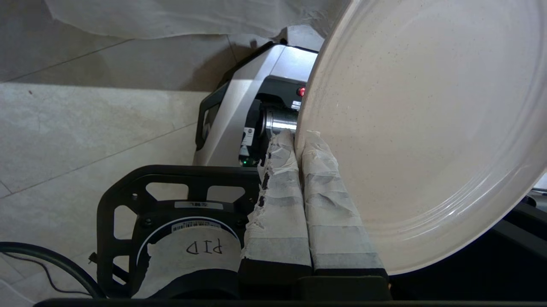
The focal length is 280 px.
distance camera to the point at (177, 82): 98 centimeters
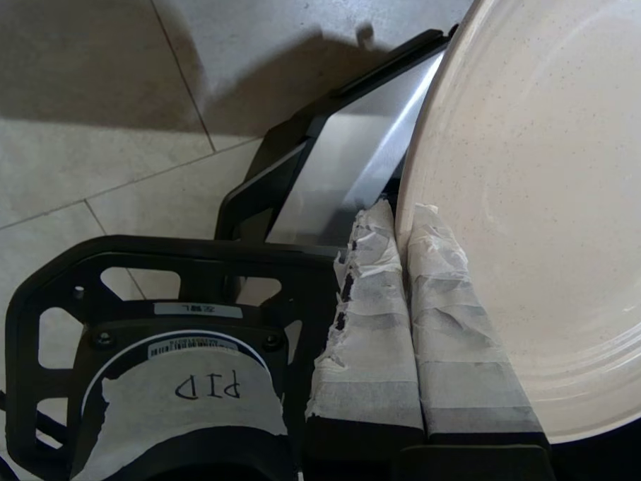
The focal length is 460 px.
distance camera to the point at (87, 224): 66 centimeters
